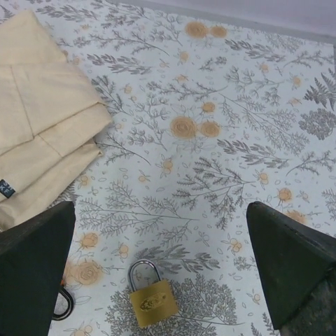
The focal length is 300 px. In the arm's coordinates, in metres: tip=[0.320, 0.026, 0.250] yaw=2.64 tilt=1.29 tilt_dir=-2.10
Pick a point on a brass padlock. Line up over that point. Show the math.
Brass padlock: at (151, 302)
Spot straight below the gripper: (148, 264)
Gap right in the picture ≈ 0.003 m
Gap up in the picture ≈ -0.043 m
Picture right, in the arm's axes = (cos(yaw), sin(yaw)) = (cos(2.64), sin(2.64)) = (-0.877, 0.481)
Picture up, in the arm's axes = (-sin(yaw), cos(yaw)) = (-0.481, -0.877)
Move = gap right * picture right + gap up * picture up = 0.003 * (-0.877, 0.481) + (-0.043) * (-0.481, -0.877) = (0.018, 0.039) m
New position = tip + move = (0.320, 0.026) + (0.018, 0.039) = (0.338, 0.065) m
Distance to move = sqrt(0.018^2 + 0.039^2) = 0.043 m
Lined up before the move (within 0.02 m)? 0.043 >= 0.02, so no
